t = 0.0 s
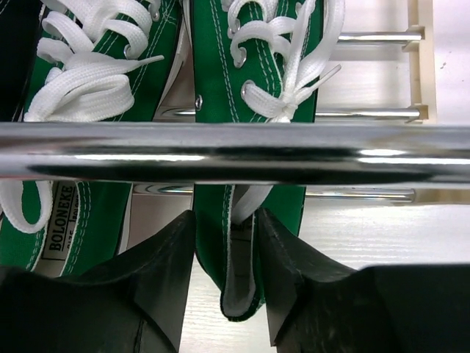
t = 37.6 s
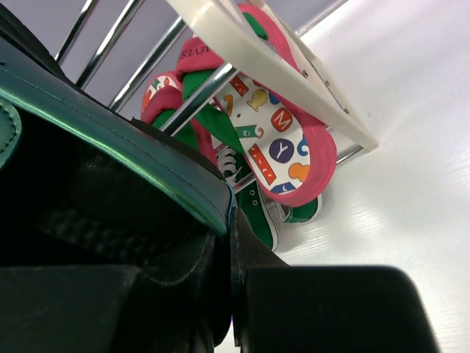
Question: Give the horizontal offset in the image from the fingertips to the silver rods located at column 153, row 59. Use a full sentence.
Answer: I need to move sideways to line up with the silver rods located at column 153, row 59, and the move is 0.055 metres left.

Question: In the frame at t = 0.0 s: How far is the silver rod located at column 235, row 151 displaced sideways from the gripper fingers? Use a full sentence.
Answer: The sideways correction needed to align the end effector with the silver rod located at column 235, row 151 is 0.005 metres right.

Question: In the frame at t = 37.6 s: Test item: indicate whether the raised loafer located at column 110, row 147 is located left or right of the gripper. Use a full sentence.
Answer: Relative to the gripper, the raised loafer located at column 110, row 147 is on the left.

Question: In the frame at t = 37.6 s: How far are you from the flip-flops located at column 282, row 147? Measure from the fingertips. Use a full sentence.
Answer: The Euclidean distance from the gripper fingertips to the flip-flops located at column 282, row 147 is 0.148 metres.

